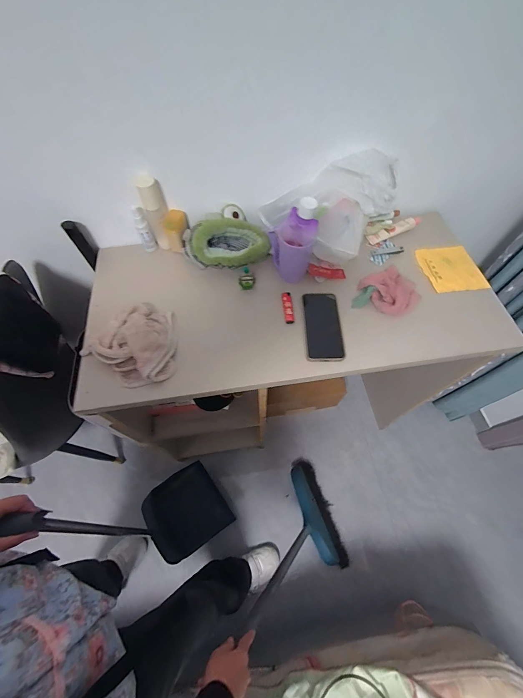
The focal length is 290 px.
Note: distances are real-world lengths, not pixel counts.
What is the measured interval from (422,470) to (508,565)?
14.17 inches

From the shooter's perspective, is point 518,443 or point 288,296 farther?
point 518,443

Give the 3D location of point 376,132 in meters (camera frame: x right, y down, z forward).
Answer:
(0.248, -0.465, 0.625)

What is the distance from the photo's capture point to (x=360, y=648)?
696 mm

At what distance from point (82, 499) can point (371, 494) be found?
3.720 feet

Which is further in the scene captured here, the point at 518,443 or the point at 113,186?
the point at 518,443

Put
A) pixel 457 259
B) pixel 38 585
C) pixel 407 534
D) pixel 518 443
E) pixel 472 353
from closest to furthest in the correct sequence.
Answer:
pixel 38 585 < pixel 472 353 < pixel 457 259 < pixel 407 534 < pixel 518 443

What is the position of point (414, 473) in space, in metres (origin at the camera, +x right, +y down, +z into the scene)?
(0.619, 0.503, 1.173)

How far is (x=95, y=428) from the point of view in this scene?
1.137 m

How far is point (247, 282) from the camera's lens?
2.103 ft

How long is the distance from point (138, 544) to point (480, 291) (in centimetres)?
130.8

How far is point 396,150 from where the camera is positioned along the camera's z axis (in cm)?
64.9

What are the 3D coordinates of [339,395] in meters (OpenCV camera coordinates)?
(0.316, 0.187, 1.179)

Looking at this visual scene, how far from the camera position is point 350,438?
3.979 feet

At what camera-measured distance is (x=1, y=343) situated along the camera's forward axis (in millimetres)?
615

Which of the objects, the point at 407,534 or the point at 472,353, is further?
the point at 407,534

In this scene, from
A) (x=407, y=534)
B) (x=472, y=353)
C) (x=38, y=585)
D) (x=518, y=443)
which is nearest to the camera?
(x=38, y=585)

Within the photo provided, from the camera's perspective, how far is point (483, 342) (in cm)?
58.4

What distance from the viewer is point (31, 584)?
1.243ft

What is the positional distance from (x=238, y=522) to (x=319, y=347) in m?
0.850

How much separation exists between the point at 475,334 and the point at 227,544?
1.036 m

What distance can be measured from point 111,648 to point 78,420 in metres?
0.557

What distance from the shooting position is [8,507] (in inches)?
15.15
